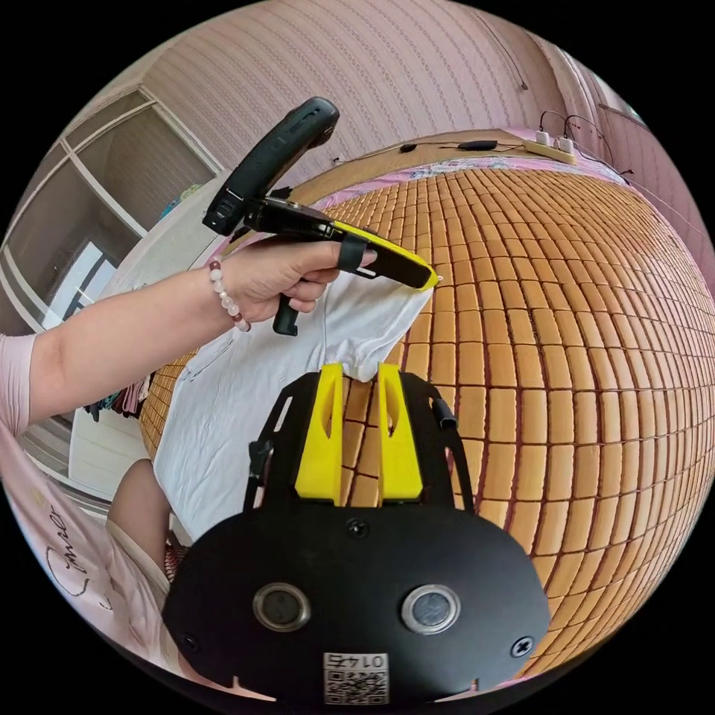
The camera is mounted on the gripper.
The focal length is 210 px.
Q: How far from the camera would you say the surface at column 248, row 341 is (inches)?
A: around 13.5 inches
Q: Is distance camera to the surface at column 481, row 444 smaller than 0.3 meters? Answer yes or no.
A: yes
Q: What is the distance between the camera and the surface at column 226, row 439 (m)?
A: around 0.252 meters
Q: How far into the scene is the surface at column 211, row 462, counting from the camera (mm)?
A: around 247 millimeters
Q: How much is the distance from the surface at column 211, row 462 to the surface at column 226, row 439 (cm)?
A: around 5.1 centimeters
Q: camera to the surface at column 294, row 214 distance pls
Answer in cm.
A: around 12.5 centimeters
